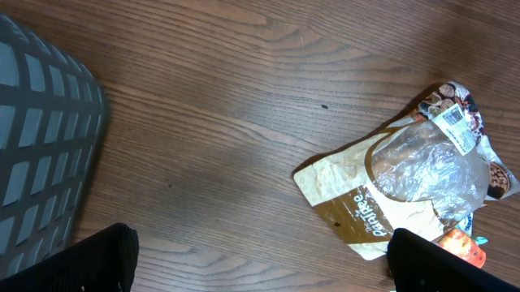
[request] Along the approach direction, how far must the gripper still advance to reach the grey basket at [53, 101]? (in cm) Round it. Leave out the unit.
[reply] 10
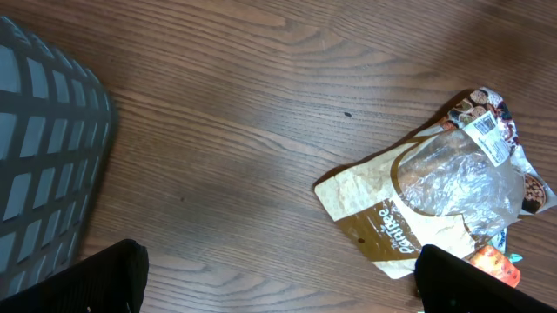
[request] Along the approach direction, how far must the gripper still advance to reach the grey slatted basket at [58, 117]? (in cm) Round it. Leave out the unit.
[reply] 11
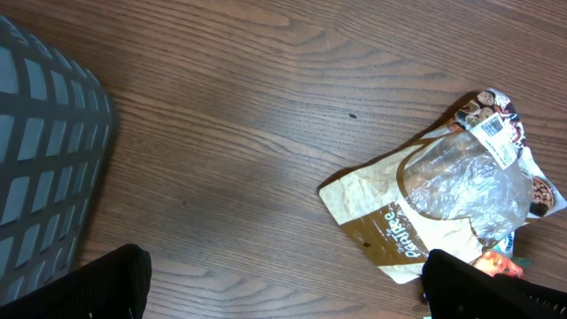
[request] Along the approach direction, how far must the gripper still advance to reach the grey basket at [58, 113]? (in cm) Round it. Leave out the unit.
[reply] 11
